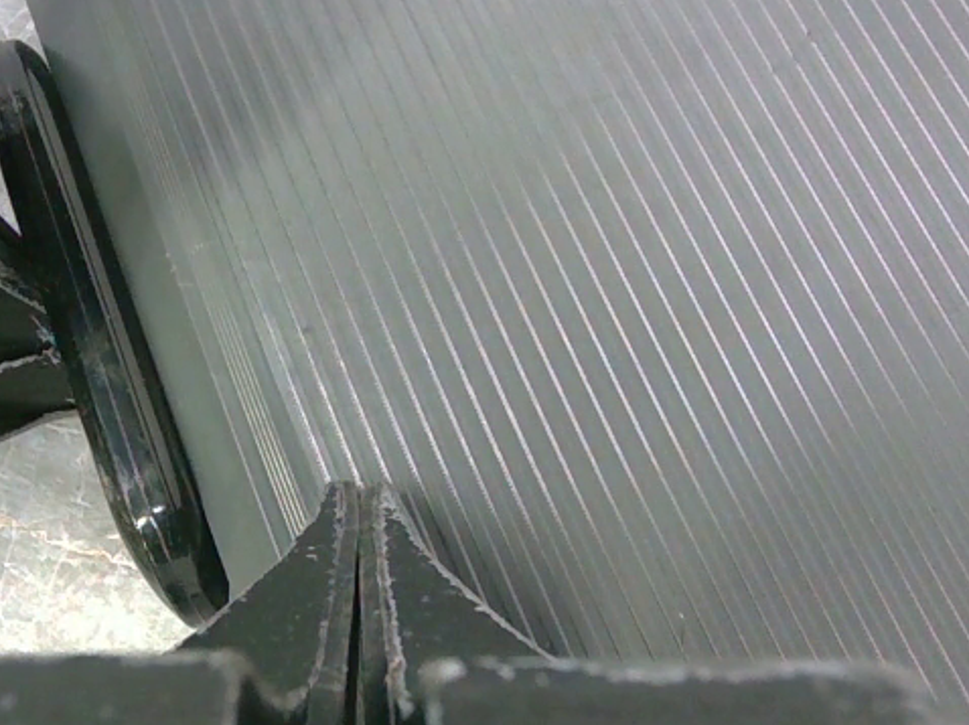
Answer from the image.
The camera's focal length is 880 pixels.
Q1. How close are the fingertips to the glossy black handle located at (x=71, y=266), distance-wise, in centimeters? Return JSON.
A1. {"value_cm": 7.5}

